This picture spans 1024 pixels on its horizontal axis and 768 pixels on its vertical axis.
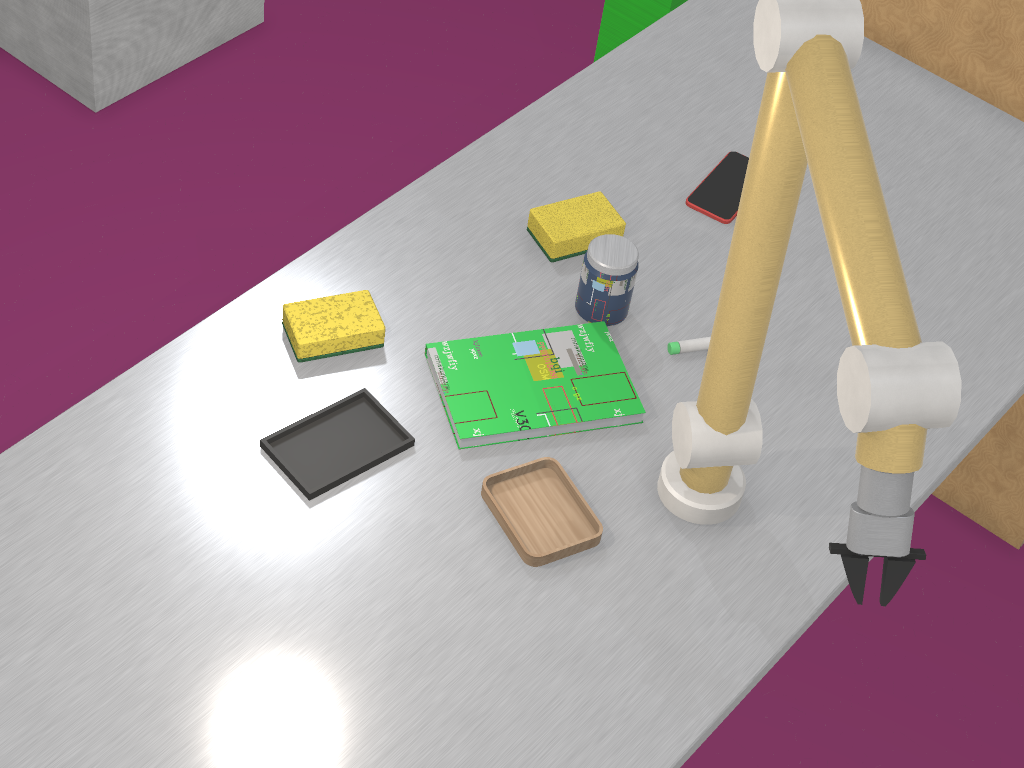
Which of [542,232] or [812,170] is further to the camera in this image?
[542,232]

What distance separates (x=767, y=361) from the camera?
7.569 feet

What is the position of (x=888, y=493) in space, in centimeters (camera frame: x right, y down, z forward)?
(33.3, 9.7, 158.7)

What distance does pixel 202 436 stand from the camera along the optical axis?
2.107 meters

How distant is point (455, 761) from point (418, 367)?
0.562 m

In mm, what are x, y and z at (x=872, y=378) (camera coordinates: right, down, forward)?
(308, -5, 1536)

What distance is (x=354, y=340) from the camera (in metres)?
2.213

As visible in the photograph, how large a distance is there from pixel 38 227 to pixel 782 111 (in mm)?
2084

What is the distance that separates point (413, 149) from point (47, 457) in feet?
6.025

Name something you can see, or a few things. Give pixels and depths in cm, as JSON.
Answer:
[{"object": "tray", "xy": [337, 443], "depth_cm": 212.0}, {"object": "book", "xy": [533, 384], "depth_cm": 220.3}]

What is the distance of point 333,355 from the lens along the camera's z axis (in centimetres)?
221.9

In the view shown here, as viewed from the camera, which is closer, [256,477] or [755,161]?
[755,161]

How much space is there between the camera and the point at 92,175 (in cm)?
359.5

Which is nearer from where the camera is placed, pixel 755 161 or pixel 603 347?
pixel 755 161

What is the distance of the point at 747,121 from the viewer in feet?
8.705

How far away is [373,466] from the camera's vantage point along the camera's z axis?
2.104 metres

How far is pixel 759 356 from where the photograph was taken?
1.965 m

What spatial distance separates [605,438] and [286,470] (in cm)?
39.1
